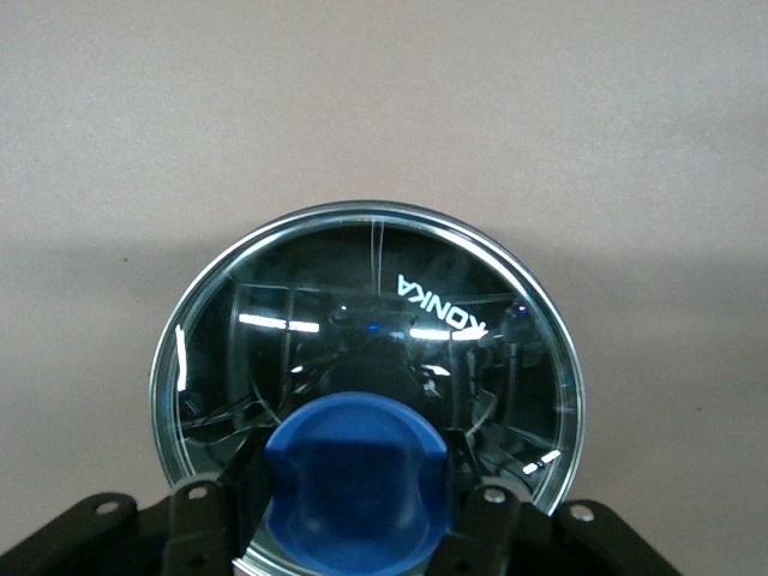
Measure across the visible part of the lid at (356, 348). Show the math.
Real span ~ 16.0 cm
Endpoints: (163, 333), (578, 366)
Apparent span = sqrt((578 - 163)**2 + (366 - 333)**2) = 416 px
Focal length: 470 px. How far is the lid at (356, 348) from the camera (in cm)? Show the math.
Distance from the camera = focal length * real span / apparent span = 470 * 16.0 / 416 = 18.1 cm
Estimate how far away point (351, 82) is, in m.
0.239
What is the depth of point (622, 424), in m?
0.267
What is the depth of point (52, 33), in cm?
24.0
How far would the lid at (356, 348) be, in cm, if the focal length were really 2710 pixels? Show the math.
Distance from the camera = focal length * real span / apparent span = 2710 * 16.0 / 416 = 104.2 cm
